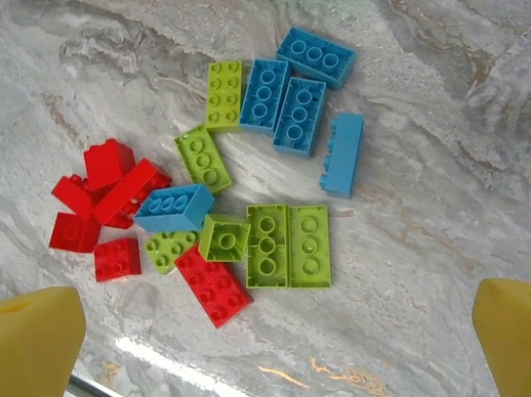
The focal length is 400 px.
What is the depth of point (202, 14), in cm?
41.1
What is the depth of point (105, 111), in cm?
40.0
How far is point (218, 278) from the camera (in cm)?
30.9
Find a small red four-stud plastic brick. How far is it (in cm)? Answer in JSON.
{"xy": [216, 289], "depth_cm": 30.8}
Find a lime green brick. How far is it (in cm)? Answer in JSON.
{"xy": [196, 145], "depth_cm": 36.1}
